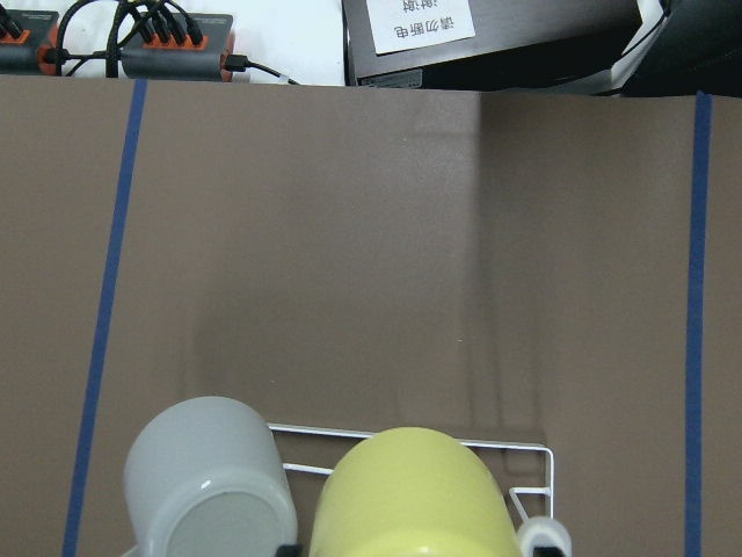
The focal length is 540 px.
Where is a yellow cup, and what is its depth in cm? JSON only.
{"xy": [408, 493], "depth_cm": 15.7}
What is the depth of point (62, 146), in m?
0.396
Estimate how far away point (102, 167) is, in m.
0.391
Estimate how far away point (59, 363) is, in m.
0.374
